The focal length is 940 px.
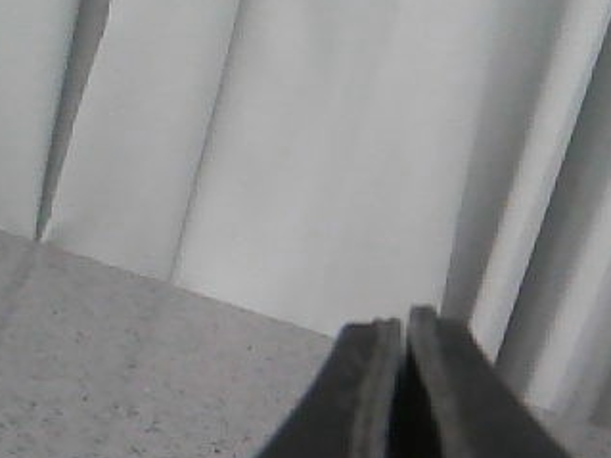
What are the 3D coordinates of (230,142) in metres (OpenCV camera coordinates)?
(-0.051, -0.059, 0.646)

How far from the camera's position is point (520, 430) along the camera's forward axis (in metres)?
0.089

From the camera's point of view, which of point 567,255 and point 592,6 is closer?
point 592,6

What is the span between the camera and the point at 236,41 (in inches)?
25.02

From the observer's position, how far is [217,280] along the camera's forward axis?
2.173 feet

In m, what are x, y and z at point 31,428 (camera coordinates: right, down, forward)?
(-0.111, 0.080, 0.406)

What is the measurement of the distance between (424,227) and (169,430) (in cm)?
25.9

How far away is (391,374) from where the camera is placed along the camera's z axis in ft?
0.351

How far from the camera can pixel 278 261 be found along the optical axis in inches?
25.83

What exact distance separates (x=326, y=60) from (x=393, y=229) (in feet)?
0.406

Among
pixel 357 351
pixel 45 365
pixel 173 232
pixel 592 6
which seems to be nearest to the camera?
pixel 357 351

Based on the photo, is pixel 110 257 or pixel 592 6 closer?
pixel 592 6

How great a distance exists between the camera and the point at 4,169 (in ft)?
2.119

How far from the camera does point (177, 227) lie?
652 millimetres

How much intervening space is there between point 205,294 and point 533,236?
231 millimetres

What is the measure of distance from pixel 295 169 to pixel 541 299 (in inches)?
8.03

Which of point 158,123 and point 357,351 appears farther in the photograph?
point 158,123

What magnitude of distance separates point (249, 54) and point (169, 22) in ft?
0.186

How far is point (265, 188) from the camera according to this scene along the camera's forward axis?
0.649 m

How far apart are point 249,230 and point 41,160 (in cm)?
14.4

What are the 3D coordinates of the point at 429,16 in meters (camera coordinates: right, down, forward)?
(0.083, -0.142, 0.614)

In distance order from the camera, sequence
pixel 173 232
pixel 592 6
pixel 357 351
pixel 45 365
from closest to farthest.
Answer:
pixel 357 351, pixel 45 365, pixel 592 6, pixel 173 232

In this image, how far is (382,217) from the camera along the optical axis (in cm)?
64.3
